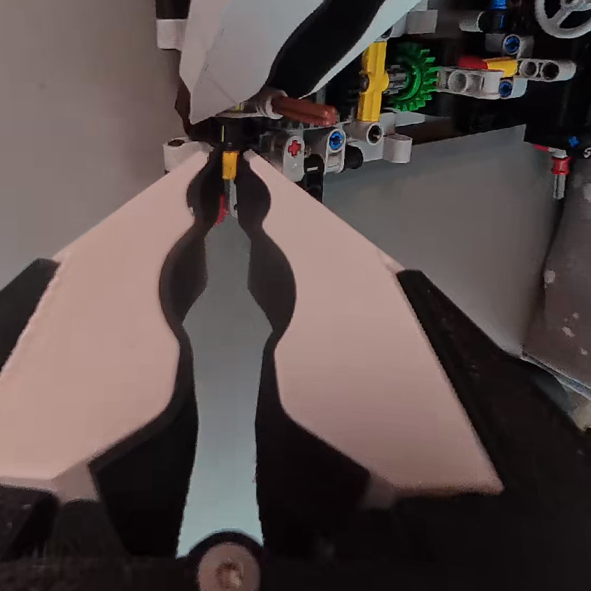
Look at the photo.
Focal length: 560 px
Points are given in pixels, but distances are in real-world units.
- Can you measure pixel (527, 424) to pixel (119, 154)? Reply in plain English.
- The distance of pixel (527, 424) from pixel (119, 154) is about 12.7 cm.
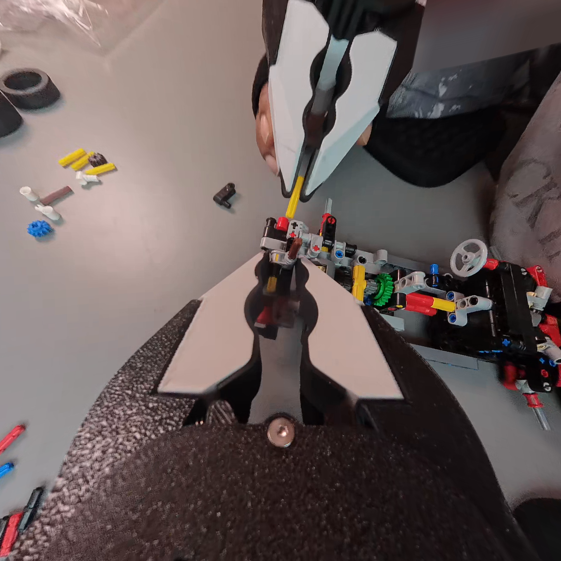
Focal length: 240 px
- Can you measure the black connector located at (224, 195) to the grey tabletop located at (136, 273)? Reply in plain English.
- The distance of the black connector located at (224, 195) from the grey tabletop located at (136, 273) is about 9.6 cm.
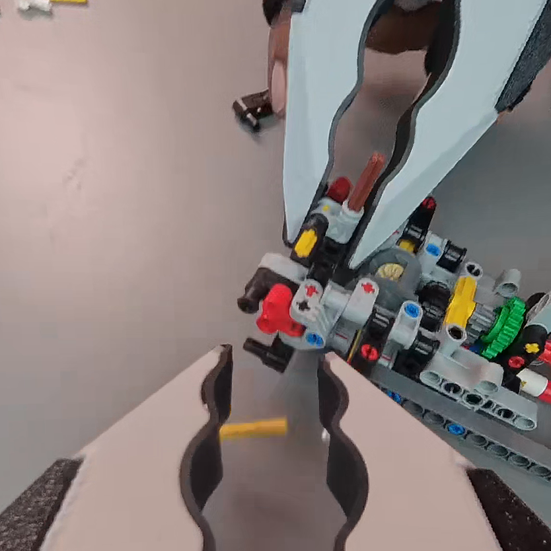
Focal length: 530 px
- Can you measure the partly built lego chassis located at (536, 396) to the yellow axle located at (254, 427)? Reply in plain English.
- The distance of the partly built lego chassis located at (536, 396) from the yellow axle located at (254, 427) is about 10.2 cm.
